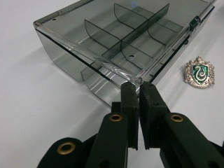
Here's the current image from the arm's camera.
### What depth would a depth sensor at the camera report for the green enamel field at 200,71?
16.9 centimetres

### distance from camera to the spot at 152,80?
10.4 centimetres

### need distance the green enamel field at 200,71 to the spot at 73,57
14.1 centimetres

### Which one's further back, the spot at 54,64 or the spot at 26,96?
the spot at 54,64

### Estimate the distance from the camera to the spot at 58,91.
16.6 centimetres

### Looking at this photo, what's the depth of the spot at 166,83?
17.3 centimetres

### Would the spot at 73,57 be farther from the viewpoint than the spot at 97,94?
no

### how far is it the spot at 97,94 to the spot at 58,91
4.2 centimetres

